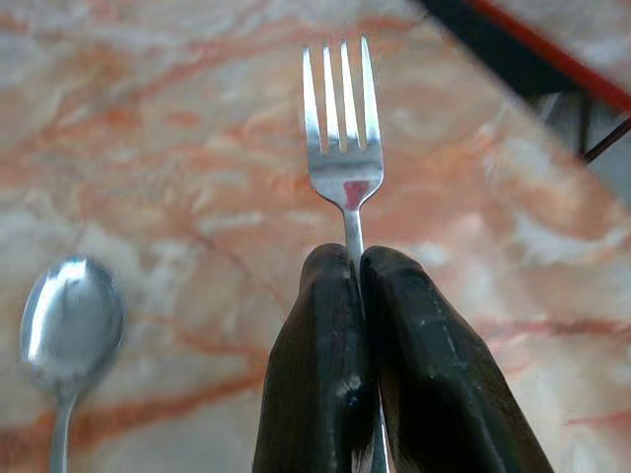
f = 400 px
farther from camera (pixel <468, 141> vs the fork seen at <346, 172>) = pixel <468, 141>
z offset pixel <145, 82> from pixel <236, 198> (centimetres) = 9.1
camera depth of pixel <552, 254> (centimetres) = 19.5
pixel <175, 244> z-depth (centimetres) = 20.1
